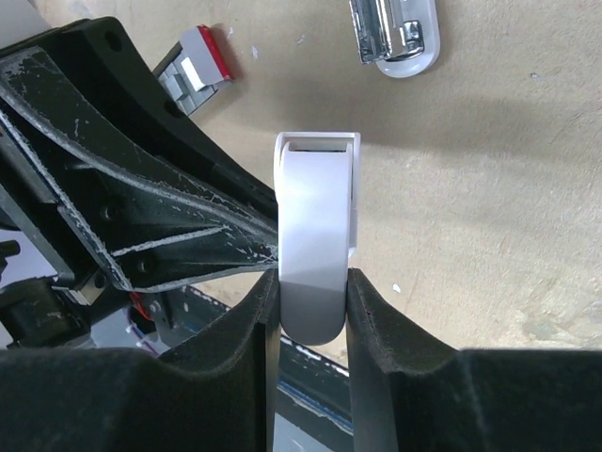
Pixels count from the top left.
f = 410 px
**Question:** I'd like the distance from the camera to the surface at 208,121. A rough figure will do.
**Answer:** 30 centimeters

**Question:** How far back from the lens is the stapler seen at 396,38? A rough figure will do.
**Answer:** 16 centimeters

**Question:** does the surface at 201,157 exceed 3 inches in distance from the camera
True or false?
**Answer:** True

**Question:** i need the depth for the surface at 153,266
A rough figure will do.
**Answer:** 18 centimeters

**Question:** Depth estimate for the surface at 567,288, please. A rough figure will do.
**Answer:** 18 centimeters

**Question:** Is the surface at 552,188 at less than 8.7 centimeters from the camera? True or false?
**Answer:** False

